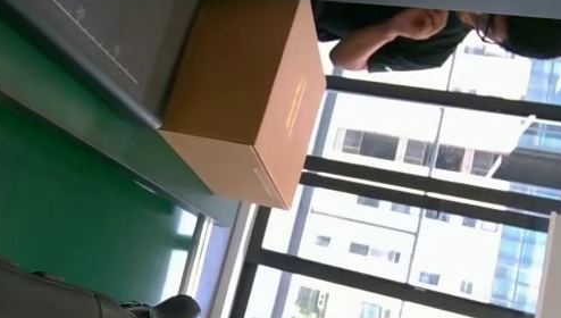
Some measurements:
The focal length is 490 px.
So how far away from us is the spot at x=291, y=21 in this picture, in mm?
543 mm.

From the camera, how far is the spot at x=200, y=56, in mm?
544 mm.

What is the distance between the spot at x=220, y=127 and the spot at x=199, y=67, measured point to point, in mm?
73 mm.

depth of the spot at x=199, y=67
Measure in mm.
541 mm.

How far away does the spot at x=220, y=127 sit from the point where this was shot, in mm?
524 mm.

